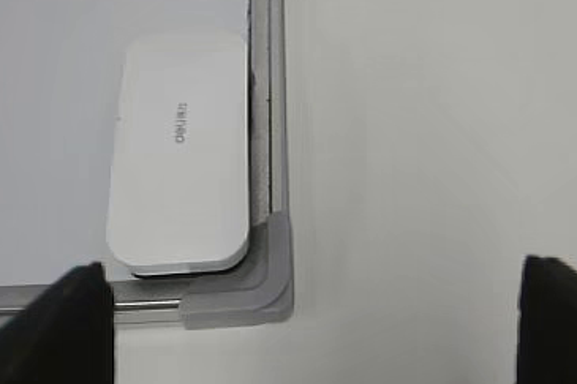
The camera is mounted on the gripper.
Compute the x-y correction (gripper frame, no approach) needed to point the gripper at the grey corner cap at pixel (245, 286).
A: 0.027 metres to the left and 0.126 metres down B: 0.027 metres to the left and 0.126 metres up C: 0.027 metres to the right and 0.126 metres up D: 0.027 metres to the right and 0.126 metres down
A: 0.027 metres to the left and 0.126 metres down
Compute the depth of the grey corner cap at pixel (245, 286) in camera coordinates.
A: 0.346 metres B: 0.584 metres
A: 0.346 metres
